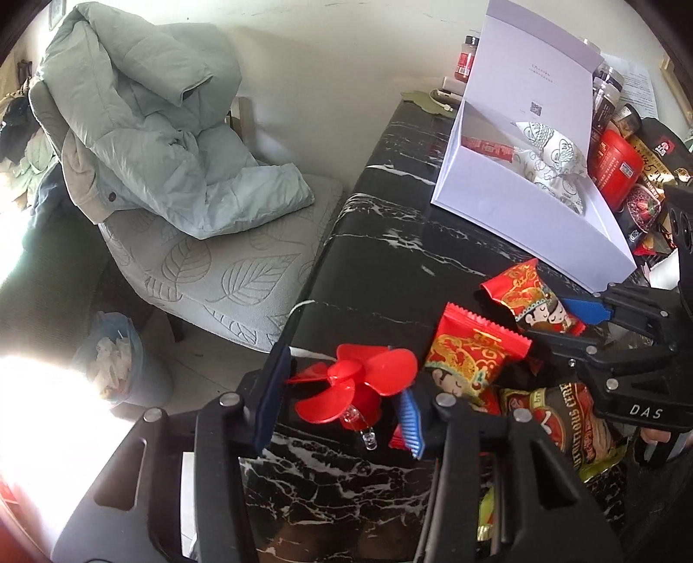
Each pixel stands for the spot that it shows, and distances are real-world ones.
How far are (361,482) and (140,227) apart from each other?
0.565 metres

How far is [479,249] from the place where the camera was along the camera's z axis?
0.189 meters

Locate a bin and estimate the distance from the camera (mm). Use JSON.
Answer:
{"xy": [121, 364], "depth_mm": 527}

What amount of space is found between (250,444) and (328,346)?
76 millimetres

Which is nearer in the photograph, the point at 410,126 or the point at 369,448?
the point at 369,448

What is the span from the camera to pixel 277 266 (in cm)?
50.9

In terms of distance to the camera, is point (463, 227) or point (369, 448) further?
point (463, 227)

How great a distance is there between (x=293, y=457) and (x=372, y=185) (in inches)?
8.16

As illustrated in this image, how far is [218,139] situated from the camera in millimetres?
578

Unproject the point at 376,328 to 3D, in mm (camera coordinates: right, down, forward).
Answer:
(21, 28, 143)

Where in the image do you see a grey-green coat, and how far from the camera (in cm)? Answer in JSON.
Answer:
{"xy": [151, 130], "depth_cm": 34.6}

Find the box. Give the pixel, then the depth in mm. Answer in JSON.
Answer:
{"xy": [519, 208], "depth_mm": 173}

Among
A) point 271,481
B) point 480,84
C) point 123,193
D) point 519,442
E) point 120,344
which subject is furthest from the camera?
point 120,344

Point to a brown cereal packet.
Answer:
(575,424)

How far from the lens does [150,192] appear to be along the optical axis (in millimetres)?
354

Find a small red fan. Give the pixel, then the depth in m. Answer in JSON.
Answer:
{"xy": [355, 385], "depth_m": 0.094}

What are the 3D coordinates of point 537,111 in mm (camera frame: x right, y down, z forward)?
(299, -249, 255)

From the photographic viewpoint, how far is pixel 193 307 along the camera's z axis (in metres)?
0.451

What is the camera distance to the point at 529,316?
0.429 ft

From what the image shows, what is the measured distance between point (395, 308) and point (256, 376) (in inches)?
3.53

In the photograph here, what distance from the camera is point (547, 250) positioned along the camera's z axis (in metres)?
0.183

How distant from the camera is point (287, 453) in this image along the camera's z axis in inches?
3.95
